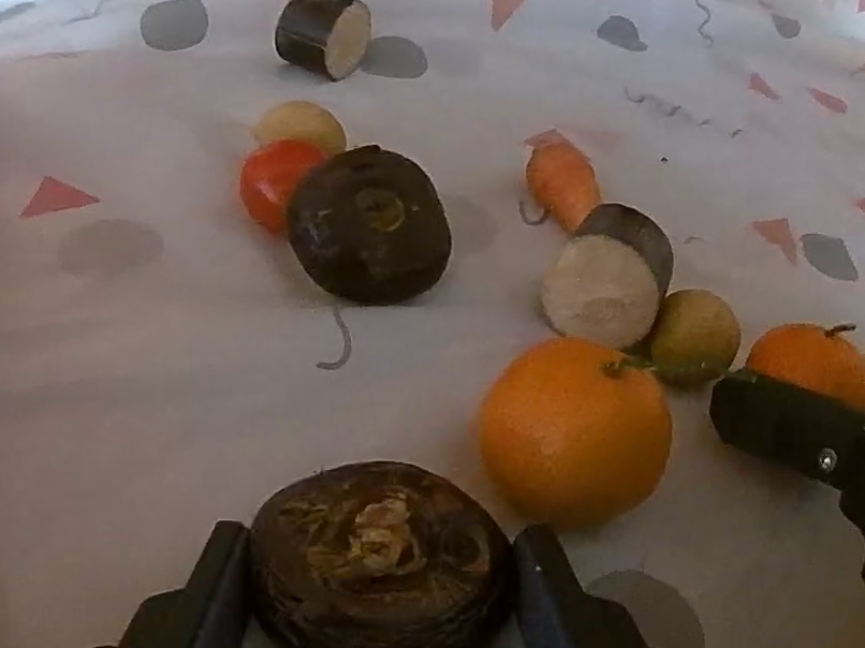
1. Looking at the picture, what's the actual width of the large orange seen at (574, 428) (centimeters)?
About 3.9 centimeters, judging by the image.
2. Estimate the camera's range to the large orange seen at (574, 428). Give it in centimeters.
The large orange seen at (574, 428) sits about 12.1 centimeters away.
